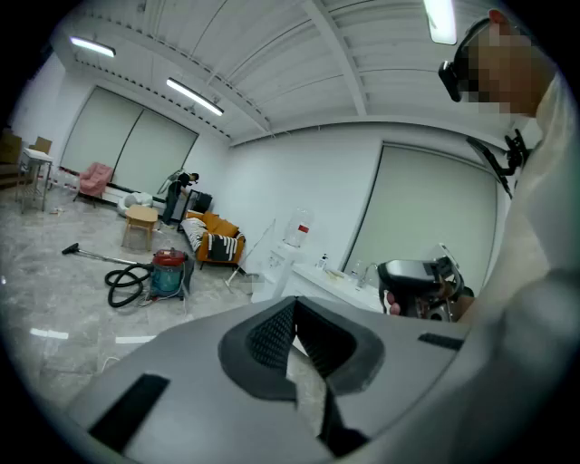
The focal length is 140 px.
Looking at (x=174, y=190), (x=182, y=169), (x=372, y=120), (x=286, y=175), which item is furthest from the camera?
(x=182, y=169)

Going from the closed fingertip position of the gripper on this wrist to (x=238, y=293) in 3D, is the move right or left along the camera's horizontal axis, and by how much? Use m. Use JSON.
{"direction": "left", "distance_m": 0.728}

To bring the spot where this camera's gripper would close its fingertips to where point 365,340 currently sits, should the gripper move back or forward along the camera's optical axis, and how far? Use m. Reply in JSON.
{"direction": "back", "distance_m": 0.057}

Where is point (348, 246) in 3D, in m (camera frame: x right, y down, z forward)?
(0.591, 0.168, 1.396)

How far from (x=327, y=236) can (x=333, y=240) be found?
3.64 inches

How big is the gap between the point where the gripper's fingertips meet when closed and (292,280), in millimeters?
1059

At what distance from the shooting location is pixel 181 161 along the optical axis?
9.714ft

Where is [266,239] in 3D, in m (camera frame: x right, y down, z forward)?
(-0.387, 0.128, 2.029)

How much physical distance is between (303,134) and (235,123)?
1.969 meters

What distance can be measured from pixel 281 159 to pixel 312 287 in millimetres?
2122

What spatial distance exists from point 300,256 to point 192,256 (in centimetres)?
186.1

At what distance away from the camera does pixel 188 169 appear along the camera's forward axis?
3.051 meters

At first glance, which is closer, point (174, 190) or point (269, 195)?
point (269, 195)

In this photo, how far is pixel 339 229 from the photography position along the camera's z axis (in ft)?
4.775

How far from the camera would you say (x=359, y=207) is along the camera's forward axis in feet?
4.531

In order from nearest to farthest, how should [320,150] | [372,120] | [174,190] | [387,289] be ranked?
[387,289] < [372,120] < [320,150] < [174,190]

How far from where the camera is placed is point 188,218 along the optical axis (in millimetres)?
2561

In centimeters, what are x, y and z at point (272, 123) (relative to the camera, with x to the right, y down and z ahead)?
(-42.1, -221.8, 239.1)

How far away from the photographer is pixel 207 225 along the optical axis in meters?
2.620

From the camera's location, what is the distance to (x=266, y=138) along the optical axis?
2.716 metres

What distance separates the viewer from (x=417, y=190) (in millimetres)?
1183

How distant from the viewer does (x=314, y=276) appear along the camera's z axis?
100.3cm

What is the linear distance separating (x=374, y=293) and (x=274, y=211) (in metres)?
1.672

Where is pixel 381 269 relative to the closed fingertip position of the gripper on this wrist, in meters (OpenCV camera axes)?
(0.102, -0.005, 0.041)

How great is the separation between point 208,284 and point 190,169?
3327 mm

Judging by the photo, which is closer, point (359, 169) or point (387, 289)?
point (387, 289)

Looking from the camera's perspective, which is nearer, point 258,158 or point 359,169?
point 359,169
